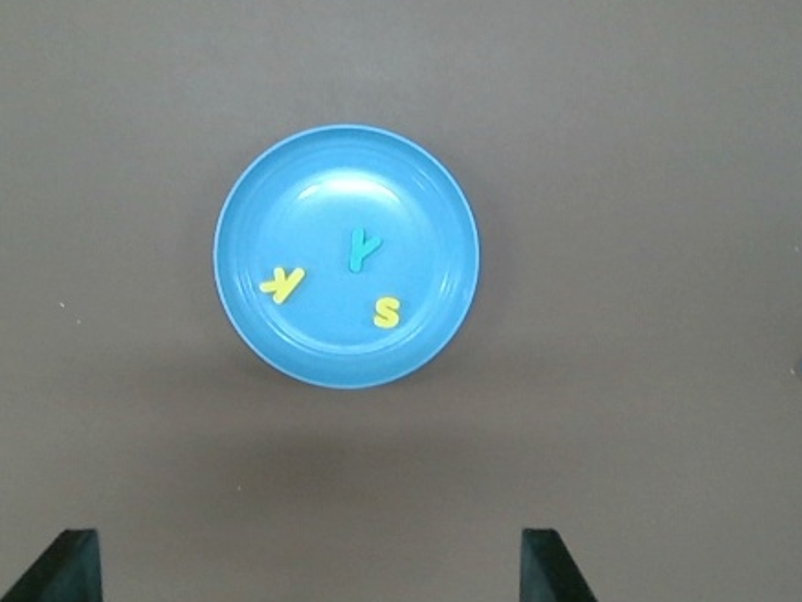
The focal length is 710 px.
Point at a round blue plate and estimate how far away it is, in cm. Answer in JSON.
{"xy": [316, 333], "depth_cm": 55.5}
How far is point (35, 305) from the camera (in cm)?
55.7
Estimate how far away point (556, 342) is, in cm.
56.8
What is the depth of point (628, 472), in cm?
58.1
